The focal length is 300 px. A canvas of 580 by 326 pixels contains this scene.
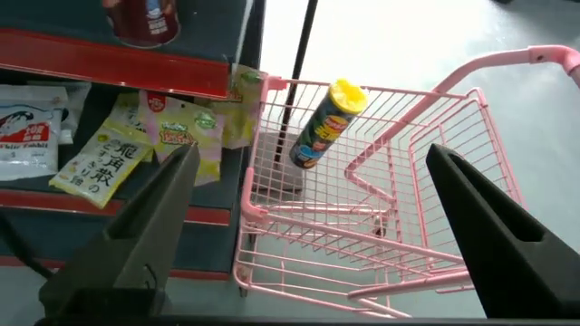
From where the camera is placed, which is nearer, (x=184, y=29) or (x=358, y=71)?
(x=184, y=29)

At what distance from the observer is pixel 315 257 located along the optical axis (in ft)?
3.866

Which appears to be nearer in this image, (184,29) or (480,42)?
(184,29)

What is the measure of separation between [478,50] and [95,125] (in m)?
2.685

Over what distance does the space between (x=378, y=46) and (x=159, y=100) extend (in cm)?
195.8

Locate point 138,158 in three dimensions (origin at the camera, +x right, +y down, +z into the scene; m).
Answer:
(-0.332, -0.012, 0.660)

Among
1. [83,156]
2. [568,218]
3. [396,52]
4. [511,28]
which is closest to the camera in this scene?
[83,156]

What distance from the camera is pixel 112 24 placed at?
0.910 ft

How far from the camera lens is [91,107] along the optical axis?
2.393 ft

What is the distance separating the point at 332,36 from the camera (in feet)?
6.825

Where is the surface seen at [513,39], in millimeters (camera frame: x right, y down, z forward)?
(1939, -1074, 2517)

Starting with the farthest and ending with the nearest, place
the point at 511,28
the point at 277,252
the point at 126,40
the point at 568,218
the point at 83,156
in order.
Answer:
the point at 511,28 > the point at 568,218 > the point at 277,252 > the point at 83,156 > the point at 126,40

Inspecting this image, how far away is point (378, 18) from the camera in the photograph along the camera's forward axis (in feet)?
7.554

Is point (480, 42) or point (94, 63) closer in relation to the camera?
point (94, 63)

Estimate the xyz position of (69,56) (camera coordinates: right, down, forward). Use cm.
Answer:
(-21.7, -10.7, 29.3)

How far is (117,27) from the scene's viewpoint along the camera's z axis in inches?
10.87

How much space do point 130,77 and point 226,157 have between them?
1.394ft

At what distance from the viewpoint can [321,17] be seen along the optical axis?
2.146m

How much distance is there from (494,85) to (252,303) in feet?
7.157

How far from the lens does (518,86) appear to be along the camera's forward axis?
213.9 cm

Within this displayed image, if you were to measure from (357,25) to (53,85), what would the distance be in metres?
2.038

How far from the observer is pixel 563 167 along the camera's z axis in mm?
1797

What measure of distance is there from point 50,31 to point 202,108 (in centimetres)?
28.0
